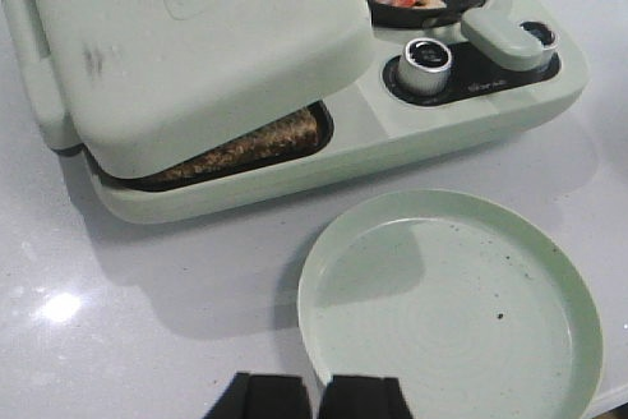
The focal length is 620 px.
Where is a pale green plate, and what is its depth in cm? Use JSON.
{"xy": [432, 288], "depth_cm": 39.6}
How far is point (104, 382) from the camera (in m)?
0.347
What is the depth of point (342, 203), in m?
0.429
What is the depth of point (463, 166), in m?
0.458
